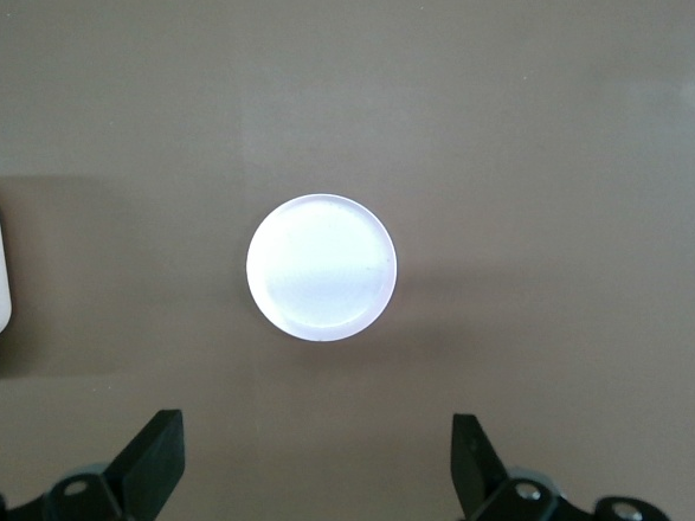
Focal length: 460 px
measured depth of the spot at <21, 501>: 0.630 metres
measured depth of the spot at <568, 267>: 0.590 metres
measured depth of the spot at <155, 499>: 0.132 metres
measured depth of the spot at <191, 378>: 0.607 metres
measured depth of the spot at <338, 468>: 0.627 metres
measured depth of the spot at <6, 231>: 0.575 metres
